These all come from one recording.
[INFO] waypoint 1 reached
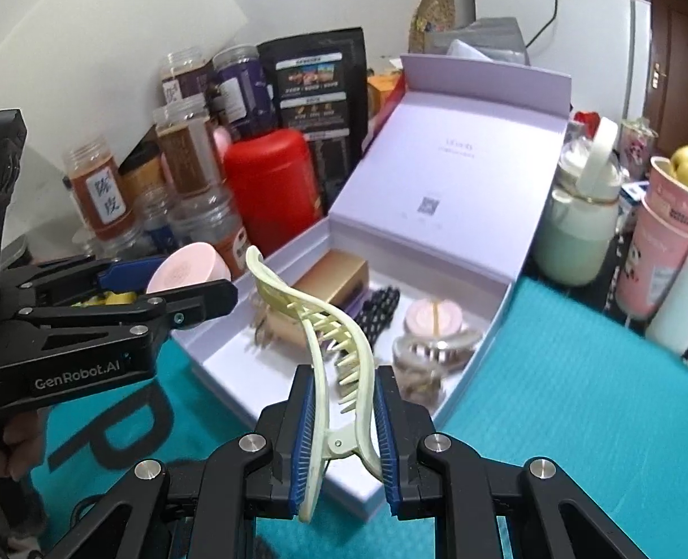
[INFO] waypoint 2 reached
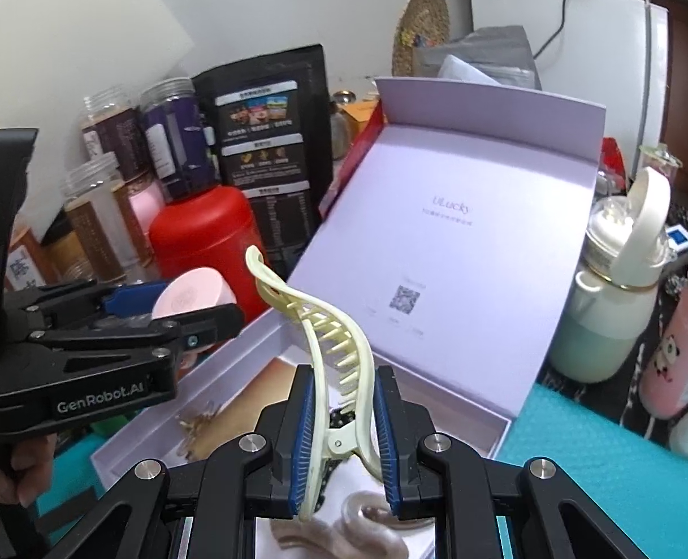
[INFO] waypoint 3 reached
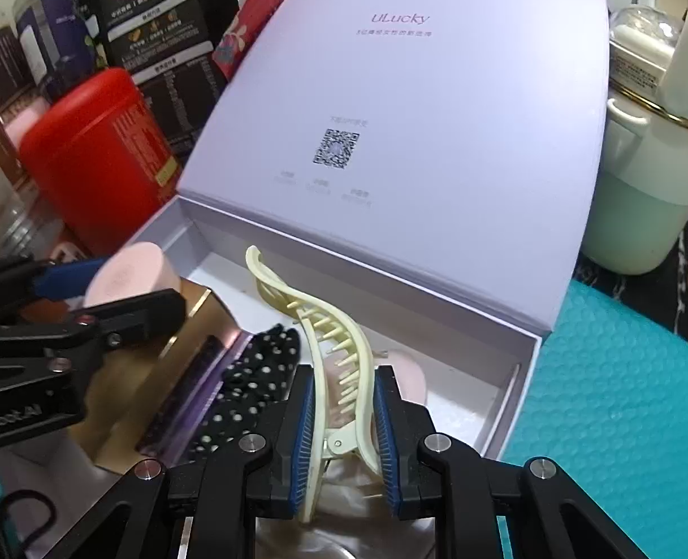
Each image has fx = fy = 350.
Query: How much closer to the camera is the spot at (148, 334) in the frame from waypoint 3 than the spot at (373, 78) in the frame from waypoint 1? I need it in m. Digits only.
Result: 0.471
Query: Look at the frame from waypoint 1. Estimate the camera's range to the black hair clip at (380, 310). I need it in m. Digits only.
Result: 0.325
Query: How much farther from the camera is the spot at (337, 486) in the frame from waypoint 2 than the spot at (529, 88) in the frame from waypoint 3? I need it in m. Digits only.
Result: 0.109
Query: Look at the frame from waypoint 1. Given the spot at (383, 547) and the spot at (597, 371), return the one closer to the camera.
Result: spot at (383, 547)
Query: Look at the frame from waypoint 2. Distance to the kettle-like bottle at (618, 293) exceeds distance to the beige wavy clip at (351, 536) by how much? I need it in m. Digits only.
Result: 0.031
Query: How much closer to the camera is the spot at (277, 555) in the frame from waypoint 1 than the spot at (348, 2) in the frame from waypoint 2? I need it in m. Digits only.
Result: 0.319
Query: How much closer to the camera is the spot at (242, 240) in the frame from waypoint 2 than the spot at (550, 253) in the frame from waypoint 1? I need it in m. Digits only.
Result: 0.055
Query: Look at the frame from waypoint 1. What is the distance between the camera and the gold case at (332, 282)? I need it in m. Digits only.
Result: 0.315
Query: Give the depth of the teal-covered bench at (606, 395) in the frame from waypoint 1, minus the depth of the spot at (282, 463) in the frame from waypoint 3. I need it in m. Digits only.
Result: 0.165
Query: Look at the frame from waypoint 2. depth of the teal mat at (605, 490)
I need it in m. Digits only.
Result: 0.172
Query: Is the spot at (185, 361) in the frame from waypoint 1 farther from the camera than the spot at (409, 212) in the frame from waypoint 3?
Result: Yep
